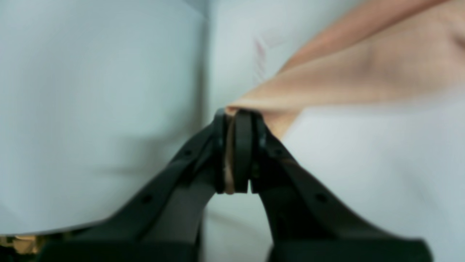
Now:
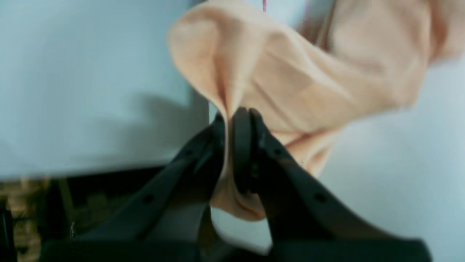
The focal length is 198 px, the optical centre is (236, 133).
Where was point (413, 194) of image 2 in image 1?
out of view
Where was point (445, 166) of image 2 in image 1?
[439, 235]
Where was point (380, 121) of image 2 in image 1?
[366, 179]
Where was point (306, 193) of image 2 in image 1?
on the gripper
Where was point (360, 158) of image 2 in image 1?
hidden
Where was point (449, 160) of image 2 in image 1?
[442, 229]
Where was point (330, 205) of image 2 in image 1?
on the gripper
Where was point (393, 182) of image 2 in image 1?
hidden
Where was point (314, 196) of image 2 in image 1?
on the gripper
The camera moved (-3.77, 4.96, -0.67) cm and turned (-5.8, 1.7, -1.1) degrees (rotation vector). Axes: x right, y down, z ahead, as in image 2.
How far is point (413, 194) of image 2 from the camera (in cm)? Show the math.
Match in image 1: out of view, so can't triangulate
Estimated depth ≈ 23.3 cm
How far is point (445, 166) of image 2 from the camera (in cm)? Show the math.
Match in image 1: (439, 235)
Lens distortion: too large to triangulate
Estimated depth ≈ 21.8 cm
